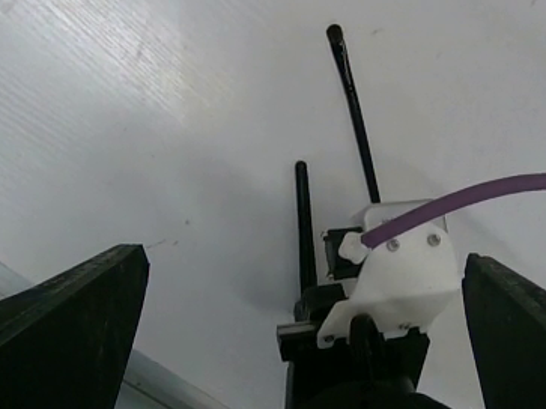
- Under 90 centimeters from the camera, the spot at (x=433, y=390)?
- Yes.
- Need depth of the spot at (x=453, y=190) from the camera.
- Close to 43.3 centimeters.
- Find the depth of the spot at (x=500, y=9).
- That's 42.0 centimeters.
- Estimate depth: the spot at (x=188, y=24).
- That's 37.8 centimeters.
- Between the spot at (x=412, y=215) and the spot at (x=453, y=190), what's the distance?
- It comes to 19.5 centimeters.
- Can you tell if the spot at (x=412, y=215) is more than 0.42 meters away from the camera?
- No.
